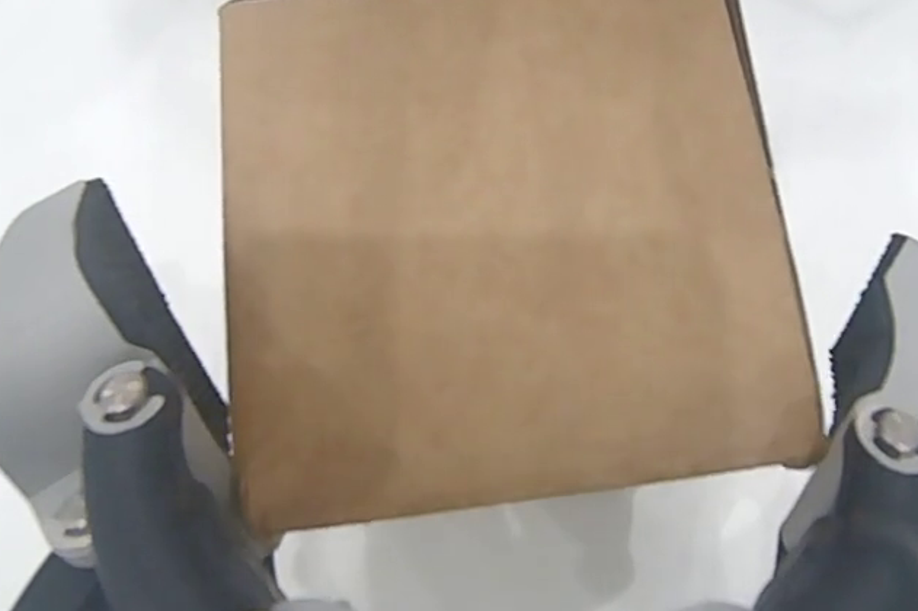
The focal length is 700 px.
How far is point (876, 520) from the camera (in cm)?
7.2
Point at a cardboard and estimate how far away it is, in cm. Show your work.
Location: (511, 266)
Endpoints: (225, 194), (761, 124)
Apparent span = √((761 − 225)² + (194 − 124)²) = 541 px
Physical span ≈ 7.8 cm
Distance from the camera = focal length × physical span / apparent span = 700 × 7.8 / 541 = 10.1 cm
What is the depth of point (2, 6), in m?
0.204
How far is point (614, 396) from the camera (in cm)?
9.3
